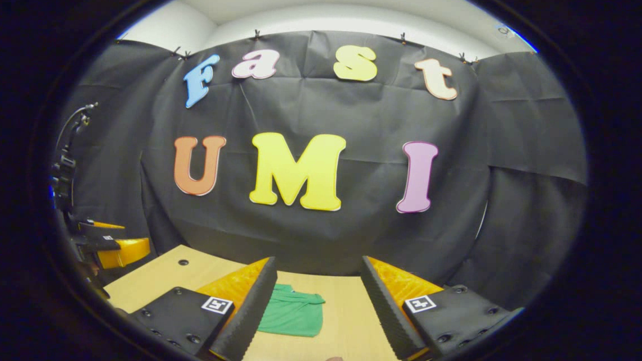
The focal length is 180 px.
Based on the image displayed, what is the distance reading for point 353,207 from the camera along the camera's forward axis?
0.624 metres

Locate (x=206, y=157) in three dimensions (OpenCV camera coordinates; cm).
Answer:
(-49.5, -11.4, 65.6)

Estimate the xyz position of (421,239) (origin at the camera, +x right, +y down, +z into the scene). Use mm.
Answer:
(418, 276, 625)

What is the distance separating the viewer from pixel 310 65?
60.2cm

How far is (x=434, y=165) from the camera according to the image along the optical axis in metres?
0.589

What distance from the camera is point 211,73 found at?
62.9 cm

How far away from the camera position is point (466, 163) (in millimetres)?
571

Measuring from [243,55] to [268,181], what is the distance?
733mm

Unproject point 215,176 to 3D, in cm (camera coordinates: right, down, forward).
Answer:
(-44.2, -2.0, 65.7)

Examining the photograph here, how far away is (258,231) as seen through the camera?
0.666 m

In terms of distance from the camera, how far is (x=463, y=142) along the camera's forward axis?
56.7 cm

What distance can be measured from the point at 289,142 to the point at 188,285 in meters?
0.751

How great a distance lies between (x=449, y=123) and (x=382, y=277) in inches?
30.02

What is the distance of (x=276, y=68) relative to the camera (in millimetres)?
614

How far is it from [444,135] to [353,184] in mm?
447

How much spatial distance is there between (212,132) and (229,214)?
40.4 cm

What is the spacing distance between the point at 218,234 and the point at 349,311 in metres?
0.654

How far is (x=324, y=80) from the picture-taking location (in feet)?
1.993
